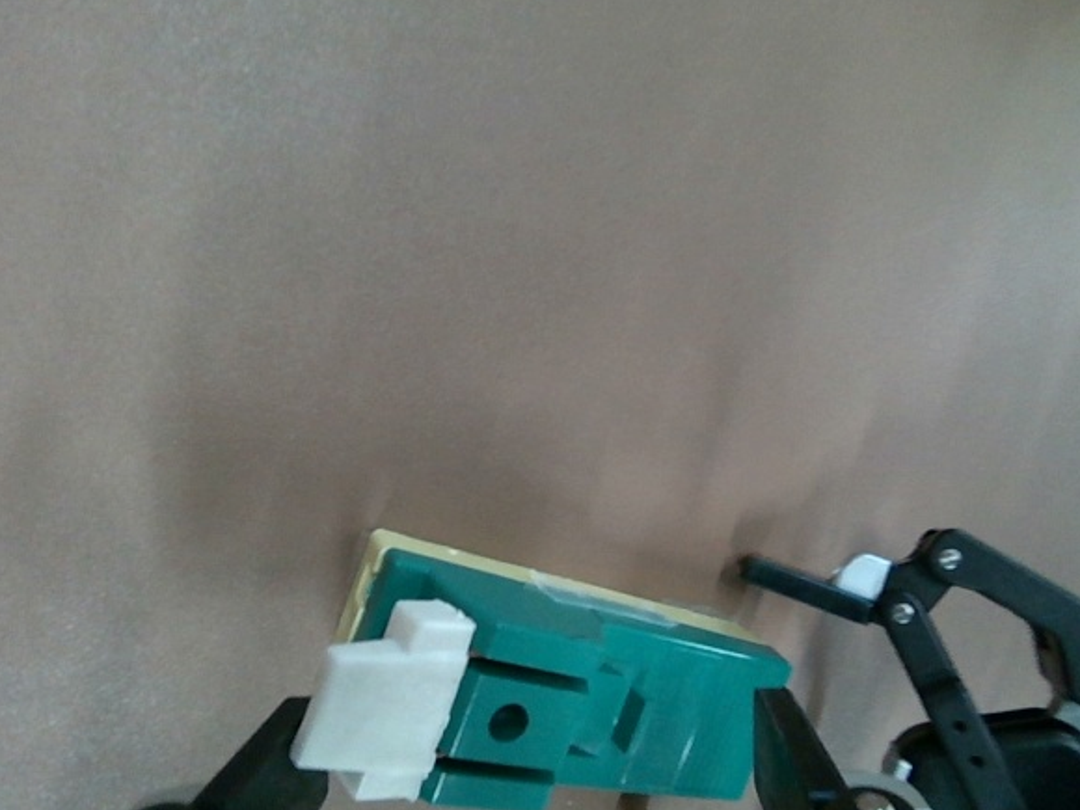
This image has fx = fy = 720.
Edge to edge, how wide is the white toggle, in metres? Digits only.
0.027
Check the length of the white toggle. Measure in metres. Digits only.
0.042
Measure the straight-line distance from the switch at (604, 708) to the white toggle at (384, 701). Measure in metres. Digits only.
0.061
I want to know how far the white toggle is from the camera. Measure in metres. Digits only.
0.140
